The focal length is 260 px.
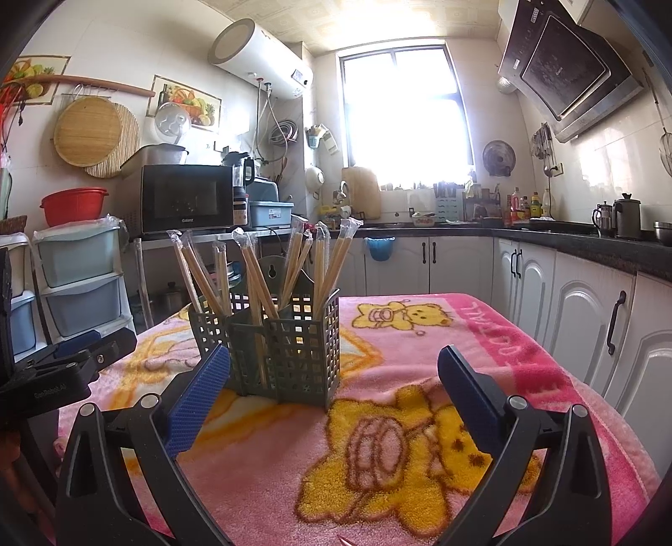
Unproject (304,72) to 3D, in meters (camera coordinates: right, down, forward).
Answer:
(-0.233, -1.647, 1.594)

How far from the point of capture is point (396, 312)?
558 mm

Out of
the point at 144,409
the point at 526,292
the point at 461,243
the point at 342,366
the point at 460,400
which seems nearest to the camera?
the point at 144,409

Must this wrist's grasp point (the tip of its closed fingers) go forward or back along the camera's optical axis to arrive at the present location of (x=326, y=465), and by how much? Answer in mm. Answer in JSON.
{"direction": "forward", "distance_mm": 47}

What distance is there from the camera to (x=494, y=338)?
36.8 cm

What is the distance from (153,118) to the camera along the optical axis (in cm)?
93.3

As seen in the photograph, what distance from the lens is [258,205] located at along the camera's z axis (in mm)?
1384

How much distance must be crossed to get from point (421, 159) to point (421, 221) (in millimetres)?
645

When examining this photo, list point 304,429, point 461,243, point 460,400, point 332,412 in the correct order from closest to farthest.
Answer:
point 460,400 → point 304,429 → point 332,412 → point 461,243

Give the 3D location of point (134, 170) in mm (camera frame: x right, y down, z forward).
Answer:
(-792, -420, 731)

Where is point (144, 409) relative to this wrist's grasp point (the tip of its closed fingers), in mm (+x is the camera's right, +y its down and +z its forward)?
(-61, 5, -72)

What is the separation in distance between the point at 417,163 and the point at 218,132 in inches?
63.01

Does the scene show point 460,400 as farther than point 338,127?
No

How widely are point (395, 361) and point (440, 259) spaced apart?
1.25 m

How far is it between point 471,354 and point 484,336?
0.242 feet

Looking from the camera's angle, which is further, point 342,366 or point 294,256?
point 342,366

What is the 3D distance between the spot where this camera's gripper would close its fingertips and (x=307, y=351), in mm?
130

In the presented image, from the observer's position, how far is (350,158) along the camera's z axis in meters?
2.20

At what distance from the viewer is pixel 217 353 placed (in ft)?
0.32

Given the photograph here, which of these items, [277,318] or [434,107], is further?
[434,107]

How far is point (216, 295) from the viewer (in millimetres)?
270

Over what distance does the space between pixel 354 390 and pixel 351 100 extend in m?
2.61

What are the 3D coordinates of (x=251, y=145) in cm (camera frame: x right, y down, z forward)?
(-62.7, -100.4, 172.8)

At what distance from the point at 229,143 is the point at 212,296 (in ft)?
5.52

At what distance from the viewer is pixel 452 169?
187.8cm

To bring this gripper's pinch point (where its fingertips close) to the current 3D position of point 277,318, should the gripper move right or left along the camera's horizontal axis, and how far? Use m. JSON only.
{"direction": "left", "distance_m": 0.057}

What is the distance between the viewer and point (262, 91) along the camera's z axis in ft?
5.15
